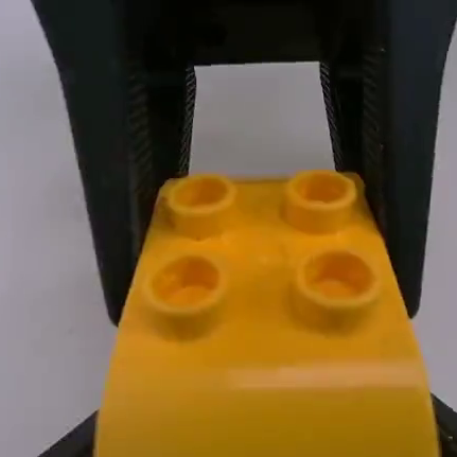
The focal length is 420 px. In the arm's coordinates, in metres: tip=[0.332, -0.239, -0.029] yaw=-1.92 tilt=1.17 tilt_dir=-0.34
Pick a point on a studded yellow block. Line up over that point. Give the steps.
Studded yellow block: pixel (264, 425)
Going straight down, the gripper lands at: (273, 408)
Offset right in the picture ≈ 0.000 m
Offset up in the picture ≈ -0.020 m
Picture right, in the arm's axes = (cos(yaw), sin(yaw)) = (cos(-1.92), sin(-1.92)) = (-0.342, -0.940)
Picture up, in the arm's axes = (-sin(yaw), cos(yaw)) = (0.940, -0.342)
Move = offset right × picture right + offset up × picture up = 0.000 × (-0.342, -0.940) + (-0.020) × (0.940, -0.342) = (-0.019, 0.007) m
New position = tip + move = (0.332, -0.239) + (-0.019, 0.007) = (0.313, -0.232) m
Distance to move = √((-0.019)² + 0.007²) = 0.02025 m
Lined up to begin with (within 0.02 m)? 0.02025 ≥ 0.02, so no
